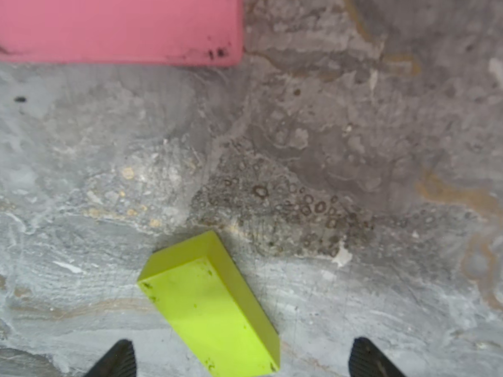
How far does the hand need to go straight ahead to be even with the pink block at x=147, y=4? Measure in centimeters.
Close to 1.0 centimeters.
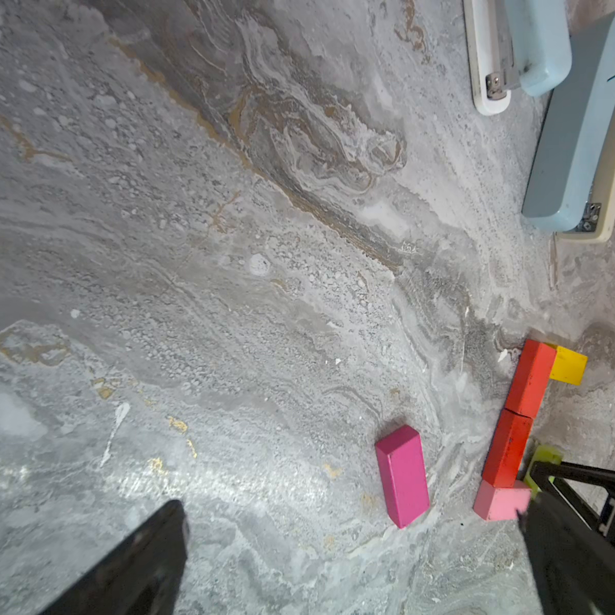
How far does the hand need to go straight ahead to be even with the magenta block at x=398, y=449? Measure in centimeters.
Close to 9.9 centimeters.
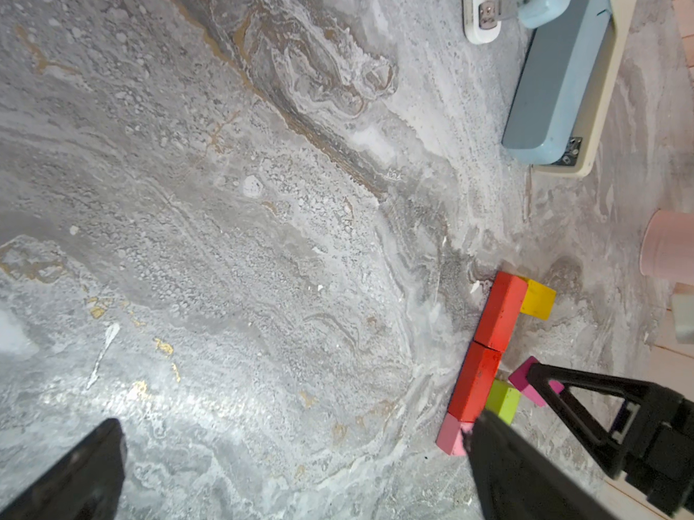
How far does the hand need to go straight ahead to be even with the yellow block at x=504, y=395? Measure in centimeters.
Close to 15.7 centimeters.
